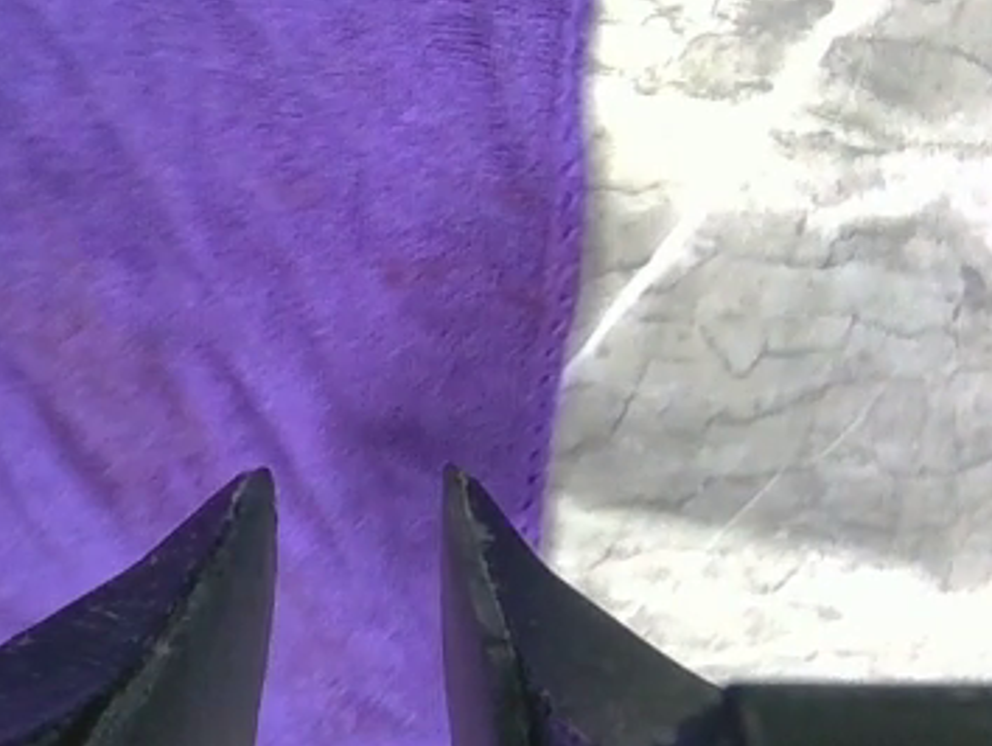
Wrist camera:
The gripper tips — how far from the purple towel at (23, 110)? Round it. 7 centimeters
